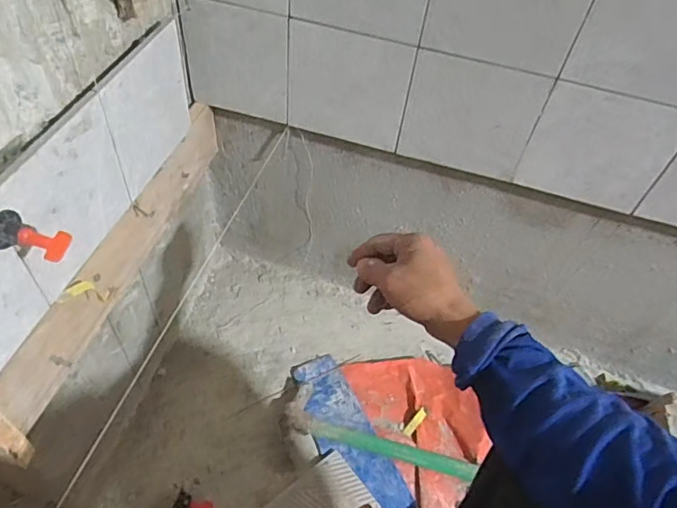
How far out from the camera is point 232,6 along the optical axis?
621 mm

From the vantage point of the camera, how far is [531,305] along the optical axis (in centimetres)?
87.9

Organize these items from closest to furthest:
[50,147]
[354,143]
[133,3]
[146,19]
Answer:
[50,147] < [133,3] < [146,19] < [354,143]

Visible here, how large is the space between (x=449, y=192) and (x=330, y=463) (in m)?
0.443

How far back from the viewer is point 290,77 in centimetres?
67.3

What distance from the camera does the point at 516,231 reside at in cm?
78.5

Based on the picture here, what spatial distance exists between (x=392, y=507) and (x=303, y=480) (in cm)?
13.6

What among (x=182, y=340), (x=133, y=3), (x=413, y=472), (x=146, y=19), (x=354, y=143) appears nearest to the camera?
(x=133, y=3)

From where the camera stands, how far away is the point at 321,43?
0.626 metres

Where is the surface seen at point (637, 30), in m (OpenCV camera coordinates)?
(0.291, -0.218, 0.528)

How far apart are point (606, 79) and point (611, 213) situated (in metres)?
0.195

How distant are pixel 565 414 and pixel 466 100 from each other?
1.243 feet

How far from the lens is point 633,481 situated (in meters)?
0.337

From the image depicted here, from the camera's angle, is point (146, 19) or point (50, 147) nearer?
point (50, 147)

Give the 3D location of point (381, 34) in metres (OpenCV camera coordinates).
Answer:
(0.048, -0.245, 0.596)

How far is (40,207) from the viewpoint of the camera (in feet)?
1.534

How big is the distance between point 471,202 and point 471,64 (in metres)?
0.230

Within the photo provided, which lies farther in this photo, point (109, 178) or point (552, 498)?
point (109, 178)

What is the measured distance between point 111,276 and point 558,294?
0.659m

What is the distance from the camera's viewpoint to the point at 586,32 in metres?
0.540

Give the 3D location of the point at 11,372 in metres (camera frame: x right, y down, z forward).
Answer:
(-0.304, 0.110, 0.489)

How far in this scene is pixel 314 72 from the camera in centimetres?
65.9
